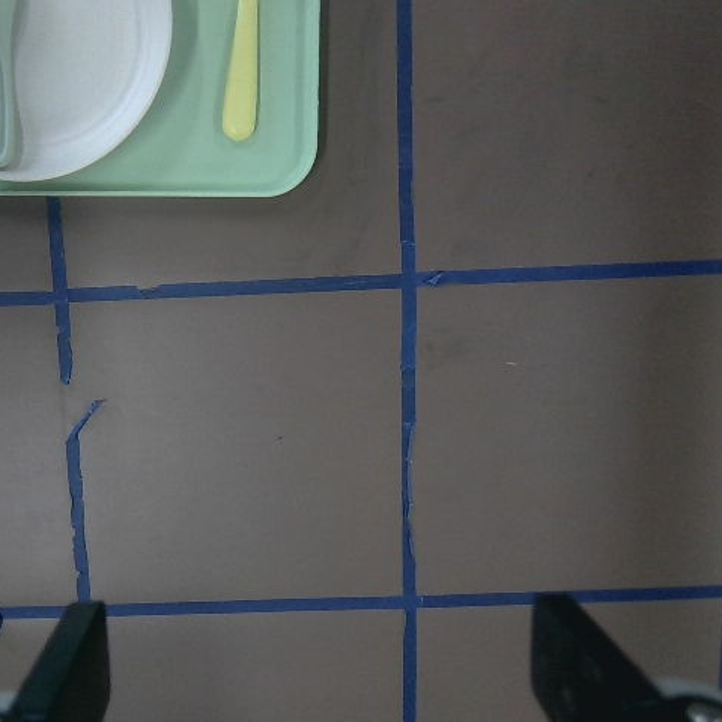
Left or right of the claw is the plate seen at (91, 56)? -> left
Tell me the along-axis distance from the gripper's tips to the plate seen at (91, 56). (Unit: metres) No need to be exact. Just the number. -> 0.33
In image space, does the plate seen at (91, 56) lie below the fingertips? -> no
